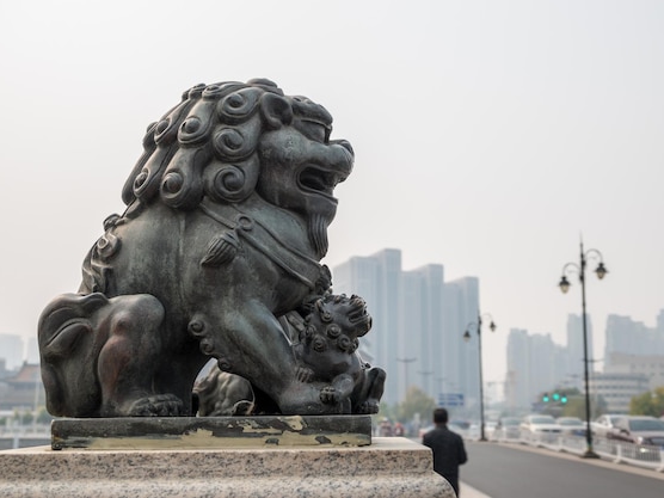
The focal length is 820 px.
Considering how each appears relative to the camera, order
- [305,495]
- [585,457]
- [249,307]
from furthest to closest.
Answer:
1. [585,457]
2. [249,307]
3. [305,495]

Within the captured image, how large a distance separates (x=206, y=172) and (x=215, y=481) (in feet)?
4.33

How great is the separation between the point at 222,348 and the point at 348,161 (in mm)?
1040

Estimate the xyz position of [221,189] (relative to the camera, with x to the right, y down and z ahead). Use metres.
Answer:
(-0.47, -0.25, 3.50)

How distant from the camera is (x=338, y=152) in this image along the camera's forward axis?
3.75 m

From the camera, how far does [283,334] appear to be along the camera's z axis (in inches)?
134

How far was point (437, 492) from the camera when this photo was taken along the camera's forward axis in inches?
114

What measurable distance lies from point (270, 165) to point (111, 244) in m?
0.77

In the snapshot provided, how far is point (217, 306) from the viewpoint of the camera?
3.40 metres

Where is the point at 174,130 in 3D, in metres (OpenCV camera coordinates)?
(-0.70, -0.53, 3.66)

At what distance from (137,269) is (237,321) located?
1.63 ft

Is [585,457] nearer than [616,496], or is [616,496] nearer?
[616,496]

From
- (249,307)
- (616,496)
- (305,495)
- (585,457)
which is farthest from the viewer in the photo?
(585,457)

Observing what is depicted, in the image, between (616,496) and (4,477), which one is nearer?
(4,477)

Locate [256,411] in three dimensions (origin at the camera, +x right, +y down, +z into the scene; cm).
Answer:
(-33, 70, 355)

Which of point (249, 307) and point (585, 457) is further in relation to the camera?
point (585, 457)

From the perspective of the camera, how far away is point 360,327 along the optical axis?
3.52 m

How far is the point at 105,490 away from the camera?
9.40 feet

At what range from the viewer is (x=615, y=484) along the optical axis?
15352 millimetres

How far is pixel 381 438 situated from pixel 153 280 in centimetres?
126

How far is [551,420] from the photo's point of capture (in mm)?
39078

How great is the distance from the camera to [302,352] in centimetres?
345

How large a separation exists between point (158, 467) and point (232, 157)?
1.33 metres
